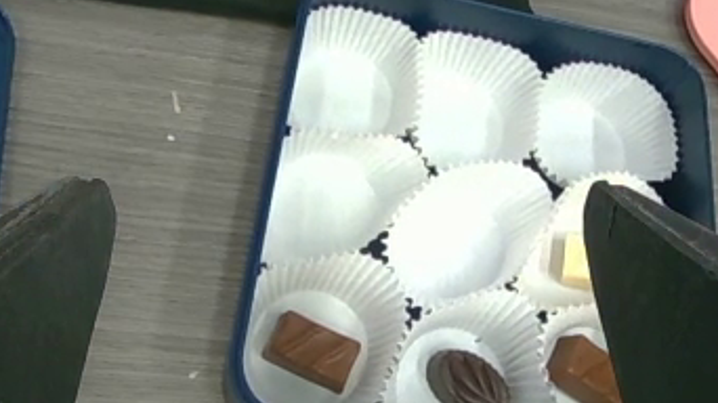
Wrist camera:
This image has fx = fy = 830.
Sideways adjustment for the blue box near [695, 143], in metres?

0.150 m to the right

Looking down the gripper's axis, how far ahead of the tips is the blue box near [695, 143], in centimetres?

13.4 cm

